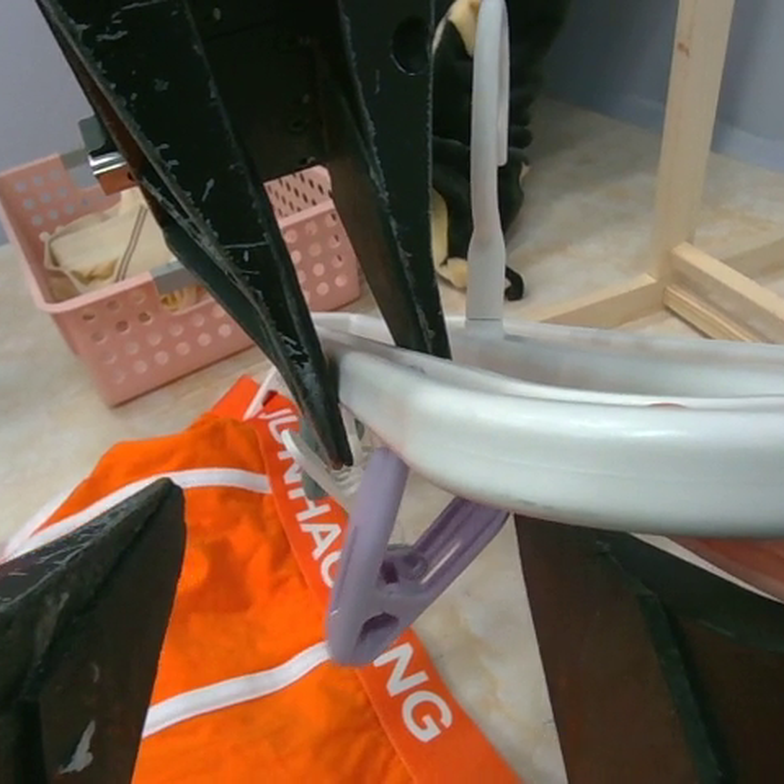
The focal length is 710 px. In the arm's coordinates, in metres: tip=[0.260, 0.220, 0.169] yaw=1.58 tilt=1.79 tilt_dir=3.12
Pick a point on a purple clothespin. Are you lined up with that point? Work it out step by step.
Purple clothespin: at (396, 579)
Going straight down, the gripper lands at: (355, 494)
Gap right in the image ~ 0.006 m
Gap up in the image ~ -0.010 m
Image right, in the arm's axes = (cos(yaw), sin(yaw)) = (cos(1.58), sin(1.58)) = (-0.009, 1.000)
Image up, in the arm's axes = (-sin(yaw), cos(yaw)) = (-1.000, -0.009)
Move = gap right * image right + gap up * image up = 0.006 * (-0.009, 1.000) + (-0.010) * (-1.000, -0.009) = (0.010, 0.006) m
Target = tip + move = (0.260, 0.220) + (0.010, 0.006) = (0.270, 0.226) m
Length of the move = sqrt(0.010**2 + 0.006**2) = 0.012 m
Lined up (within 0.02 m)? 0.012 < 0.02, so yes
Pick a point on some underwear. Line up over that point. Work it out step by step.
Underwear: at (270, 714)
Going straight down, the gripper lands at: (355, 494)
Gap right in the image ~ -0.054 m
Gap up in the image ~ 0.035 m, after correcting for the viewing angle (in raw pixels, the point is below the landing spot)
Image right, in the arm's axes = (cos(yaw), sin(yaw)) = (cos(1.58), sin(1.58)) = (-0.009, 1.000)
Image up, in the arm's axes = (-sin(yaw), cos(yaw)) = (-1.000, -0.009)
Move = gap right * image right + gap up * image up = -0.054 * (-0.009, 1.000) + 0.035 * (-1.000, -0.009) = (-0.035, -0.054) m
Target = tip + move = (0.260, 0.220) + (-0.035, -0.054) = (0.225, 0.166) m
Length of the move = sqrt((-0.035)**2 + (-0.054)**2) = 0.064 m
Already lined up (within 0.02 m)? 0.064 >= 0.02, so no
